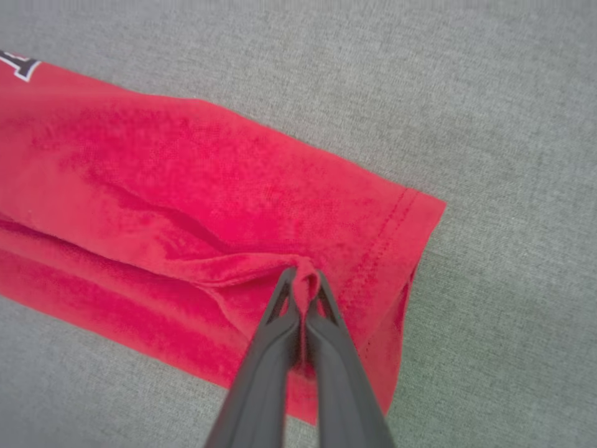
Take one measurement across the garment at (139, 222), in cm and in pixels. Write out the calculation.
Actual size ~ 12.2 cm
Opposite edges: (96, 332), (189, 99)
Apparent size = sqrt((189 - 96)**2 + (332 - 99)**2) = 251 px
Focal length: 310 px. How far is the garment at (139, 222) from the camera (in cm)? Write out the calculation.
Distance = focal length * actual size / apparent size = 310 * 12.2 / 251 = 15.1 cm
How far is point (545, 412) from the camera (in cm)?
12.7
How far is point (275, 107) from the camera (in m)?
0.16
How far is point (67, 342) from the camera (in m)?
0.16
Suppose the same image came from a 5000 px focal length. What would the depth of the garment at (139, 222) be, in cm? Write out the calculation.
Distance = focal length * actual size / apparent size = 5000 * 12.2 / 251 = 243.0 cm
